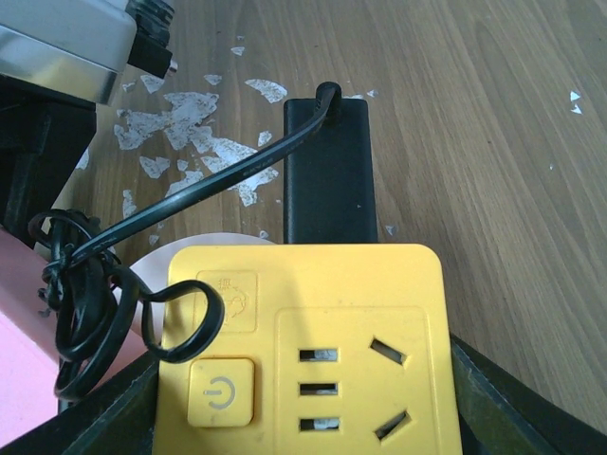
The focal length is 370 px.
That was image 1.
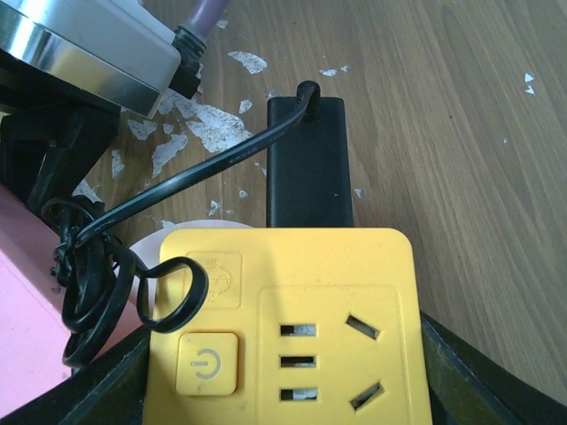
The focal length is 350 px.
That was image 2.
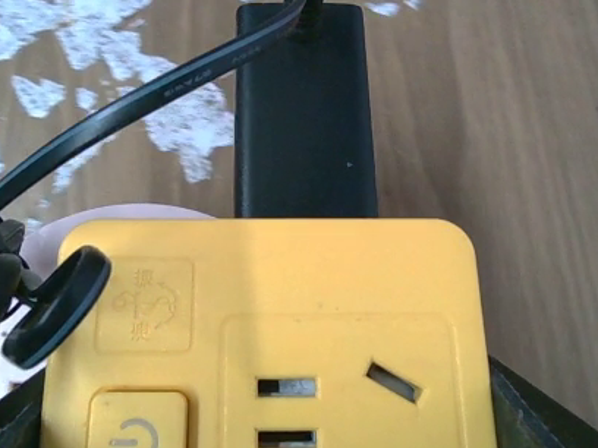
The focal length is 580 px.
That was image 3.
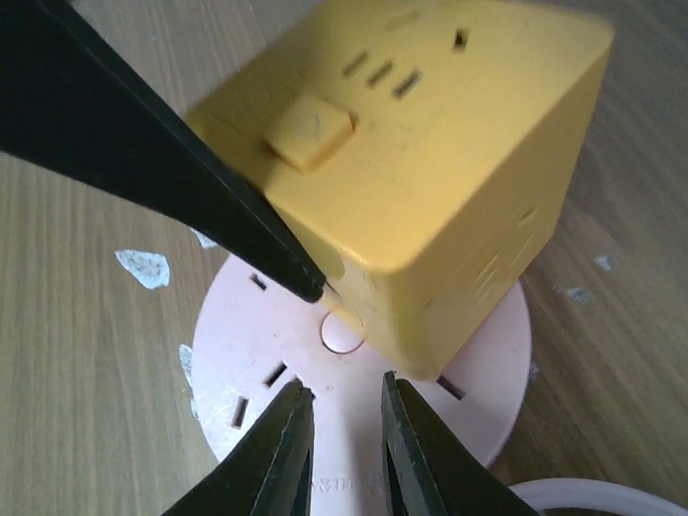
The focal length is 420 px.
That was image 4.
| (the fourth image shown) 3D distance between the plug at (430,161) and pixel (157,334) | 5.9 inches |
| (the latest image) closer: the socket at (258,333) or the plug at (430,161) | the plug |
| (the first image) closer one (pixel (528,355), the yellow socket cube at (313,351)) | the yellow socket cube at (313,351) |
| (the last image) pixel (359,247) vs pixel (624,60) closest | pixel (359,247) |
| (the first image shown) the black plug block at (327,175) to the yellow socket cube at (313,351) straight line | 1.9 inches |
